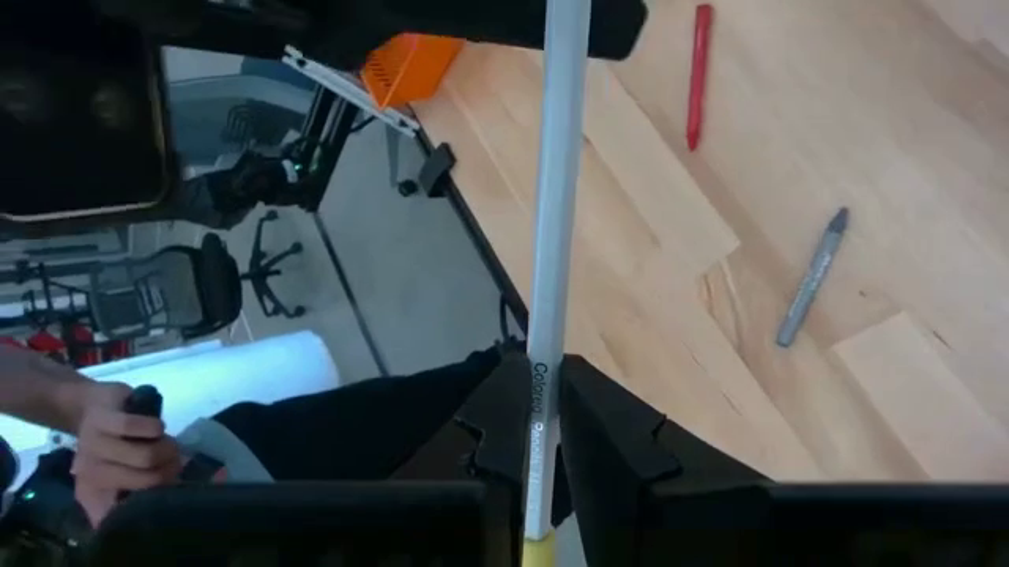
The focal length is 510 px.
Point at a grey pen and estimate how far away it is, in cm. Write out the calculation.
Pixel: (828, 246)
Edge pixels: (782, 345), (846, 208)
Span in the image = sqrt((846 - 782)**2 + (345 - 208)**2) = 151 px
Physical span ~ 8.8 cm
Distance = focal length * physical span / span in the image = 510 * 8.8 / 151 = 29.7 cm
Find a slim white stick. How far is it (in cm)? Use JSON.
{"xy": [544, 337], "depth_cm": 10.0}
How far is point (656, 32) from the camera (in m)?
0.343
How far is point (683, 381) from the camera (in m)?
0.373
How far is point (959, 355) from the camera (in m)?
0.256
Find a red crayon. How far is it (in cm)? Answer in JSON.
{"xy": [696, 118], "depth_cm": 33.1}
